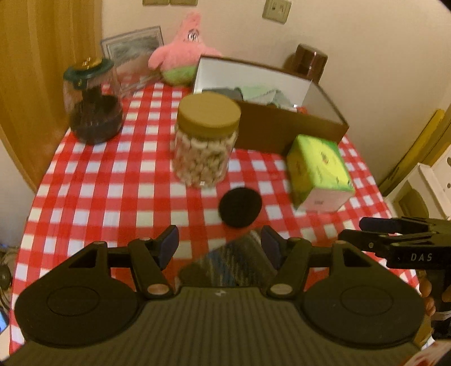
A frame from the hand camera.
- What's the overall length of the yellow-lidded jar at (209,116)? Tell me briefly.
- Best guess, 0.161 m.
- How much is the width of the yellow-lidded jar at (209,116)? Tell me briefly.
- roughly 0.090 m
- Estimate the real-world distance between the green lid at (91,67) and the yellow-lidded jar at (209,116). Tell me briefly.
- Best guess: 0.238 m.
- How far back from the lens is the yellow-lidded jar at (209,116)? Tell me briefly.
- Depth: 0.281 m.
